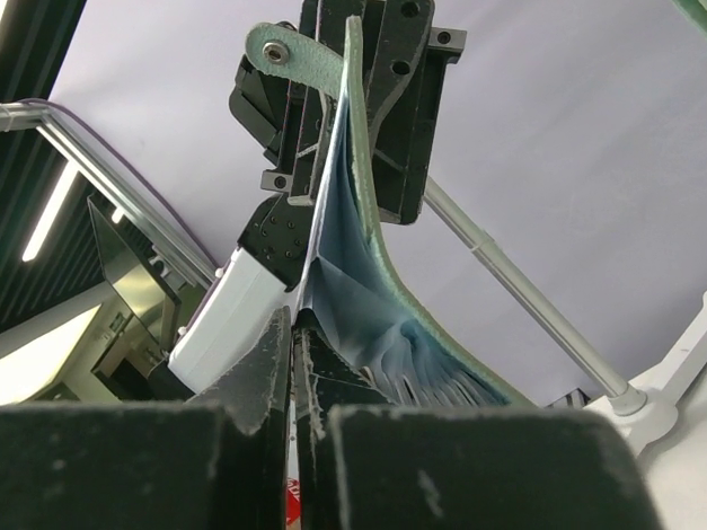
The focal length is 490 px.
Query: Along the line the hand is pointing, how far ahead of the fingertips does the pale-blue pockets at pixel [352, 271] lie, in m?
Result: Around 0.016 m to go.
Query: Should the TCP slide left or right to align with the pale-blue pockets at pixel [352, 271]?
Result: It's right for the pale-blue pockets at pixel [352, 271].
